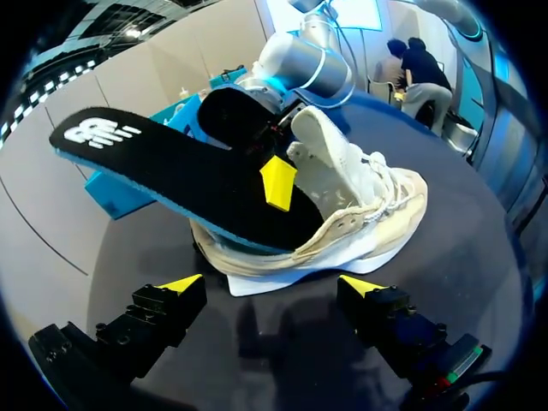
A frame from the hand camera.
Question: From this vantage point, how far off is the insole near column 171, row 166?
Answer: Depth: 0.090 m.

Question: how about the spot at column 207, row 157, is it farther than 0.2 m from the camera
(yes/no)
Answer: no

Question: Measure how far the insole near column 171, row 166 and the spot at column 271, row 136 are from each other.
Answer: About 0.117 m, straight-line.

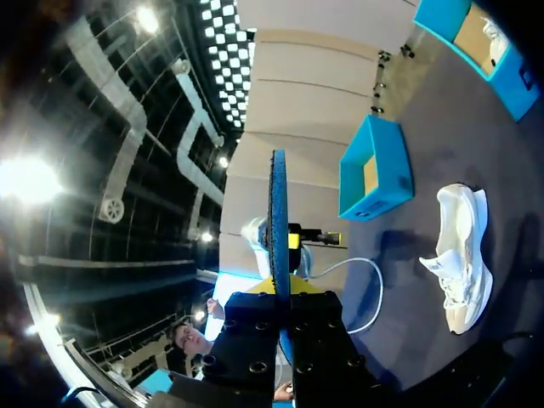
Question: From this vantage point, how far off is the insole near column 280, row 221?
Answer: Depth: 0.093 m.

Question: how about the spot at column 138, row 236, is it farther than 6.8 m from the camera
(yes/no)
Answer: no

Question: Measure how far the spot at column 138, row 236 and the insole near column 280, row 221 are from each other.
Answer: About 5.088 m, straight-line.

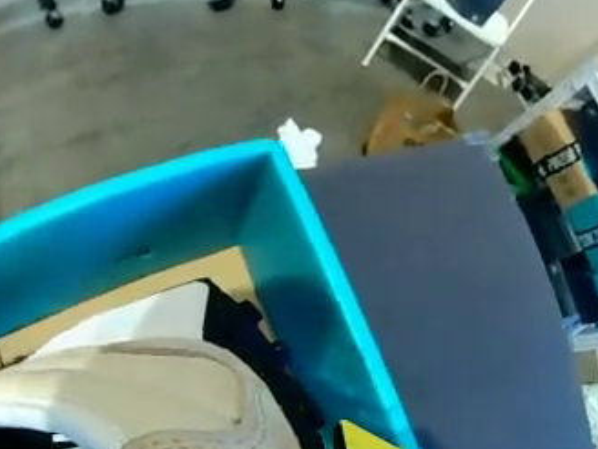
Question: From this vantage point, how far off is the spot at column 79, row 418?
Answer: Depth: 0.057 m.

Question: how about the spot at column 110, row 152, is it farther than 0.8 m from the camera
(yes/no)
Answer: yes

Question: Measure how far the spot at column 431, row 88 and the spot at column 88, row 70 are from each other.
Answer: About 1.418 m, straight-line.

